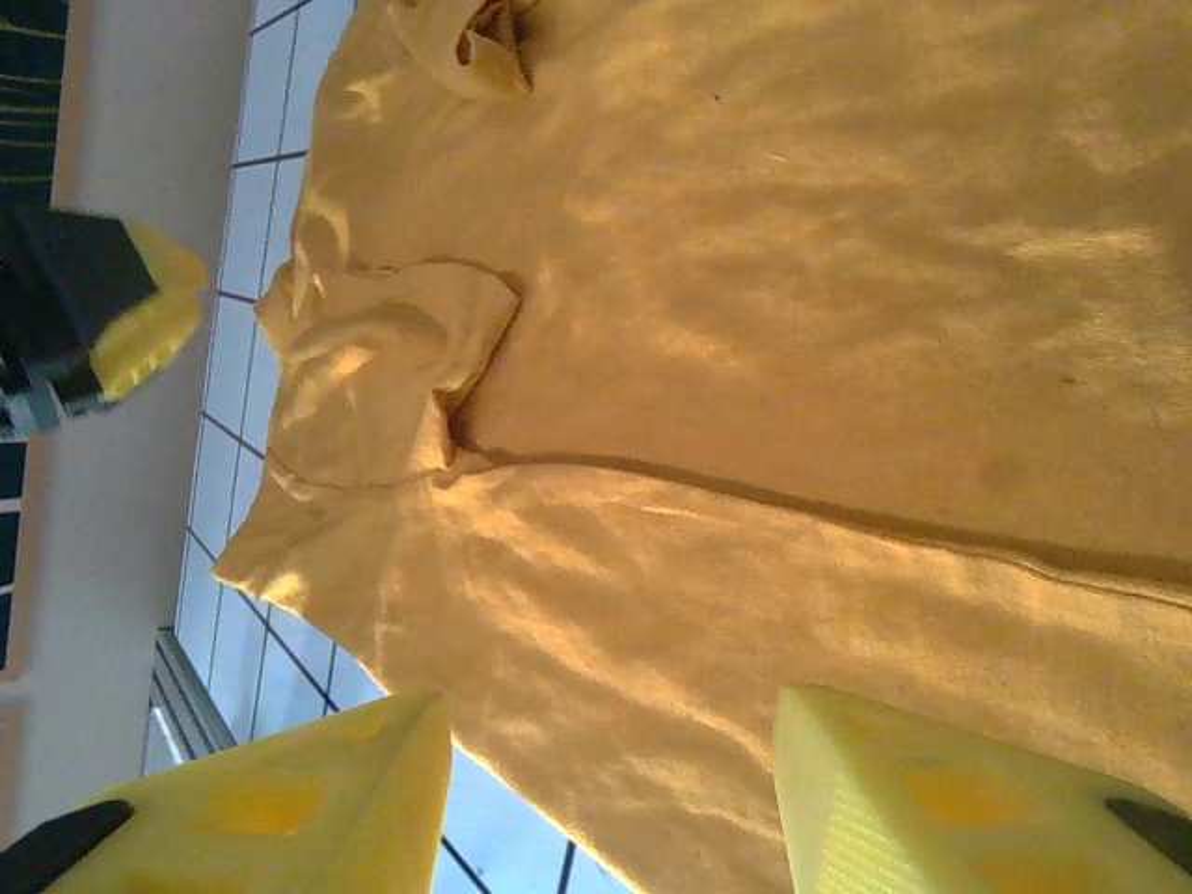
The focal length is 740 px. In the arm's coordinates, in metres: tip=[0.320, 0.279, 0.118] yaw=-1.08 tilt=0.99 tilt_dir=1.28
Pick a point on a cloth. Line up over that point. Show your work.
Cloth: pixel (826, 408)
Going straight down, the gripper lands at: (947, 657)
Error right in the image ~ -0.024 m
Error up in the image ~ 0.059 m
Image right, in the arm's axes = (cos(yaw), sin(yaw)) = (cos(-1.08), sin(-1.08)) = (0.471, -0.882)
Image up, in the arm's axes = (-sin(yaw), cos(yaw)) = (0.882, 0.471)
Move = error right * image right + error up * image up = -0.024 * (0.471, -0.882) + 0.059 * (0.882, 0.471) = (0.041, 0.049) m
Goal = tip + move = (0.320, 0.279) + (0.041, 0.049) = (0.361, 0.328) m
Length of the move = sqrt(0.041**2 + 0.049**2) = 0.064 m
Already lined up (within 0.02 m)? 0.064 >= 0.02, so no
